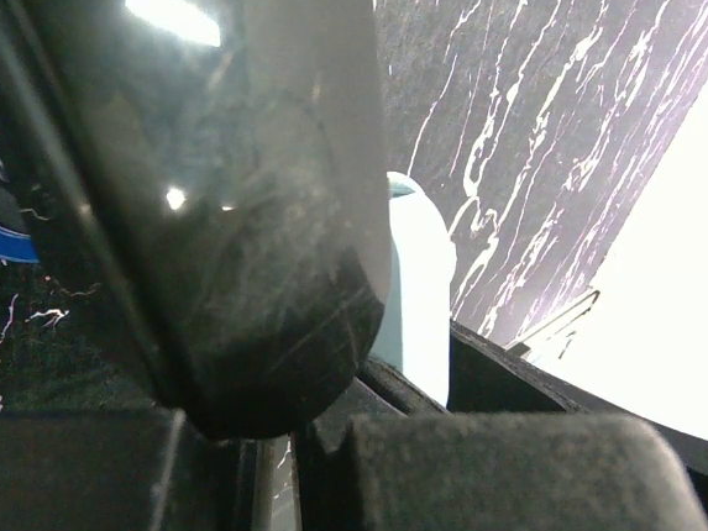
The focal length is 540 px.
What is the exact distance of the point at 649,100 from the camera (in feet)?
1.218

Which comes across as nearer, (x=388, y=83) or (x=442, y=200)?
(x=388, y=83)

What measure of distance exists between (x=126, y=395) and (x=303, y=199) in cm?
8.5

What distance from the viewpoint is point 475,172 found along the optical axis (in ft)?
0.702

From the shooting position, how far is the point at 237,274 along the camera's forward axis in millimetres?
61

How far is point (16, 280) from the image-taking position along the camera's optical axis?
0.282 feet

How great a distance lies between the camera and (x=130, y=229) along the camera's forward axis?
5.1cm

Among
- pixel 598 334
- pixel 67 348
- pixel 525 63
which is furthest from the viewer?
pixel 598 334

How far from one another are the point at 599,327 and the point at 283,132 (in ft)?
2.053

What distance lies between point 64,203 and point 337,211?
3.3 centimetres

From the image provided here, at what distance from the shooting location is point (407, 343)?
0.128m

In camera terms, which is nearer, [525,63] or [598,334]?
[525,63]

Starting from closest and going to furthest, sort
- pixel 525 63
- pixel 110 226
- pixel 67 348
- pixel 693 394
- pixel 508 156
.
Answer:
pixel 110 226 → pixel 67 348 → pixel 525 63 → pixel 508 156 → pixel 693 394

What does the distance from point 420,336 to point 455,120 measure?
0.273 ft

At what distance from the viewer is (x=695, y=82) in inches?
17.83

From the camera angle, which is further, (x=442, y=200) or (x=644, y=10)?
(x=644, y=10)

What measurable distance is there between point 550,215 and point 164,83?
30.7cm

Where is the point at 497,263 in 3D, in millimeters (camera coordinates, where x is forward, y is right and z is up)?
(295, 75, 1)

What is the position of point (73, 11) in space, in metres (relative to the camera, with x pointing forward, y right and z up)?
(0.044, -0.025, 0.023)

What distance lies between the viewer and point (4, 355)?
3.58 inches

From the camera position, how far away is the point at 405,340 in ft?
0.419

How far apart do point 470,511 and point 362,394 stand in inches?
2.31

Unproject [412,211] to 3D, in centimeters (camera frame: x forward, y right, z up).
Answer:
(12.8, 1.3, 1.3)
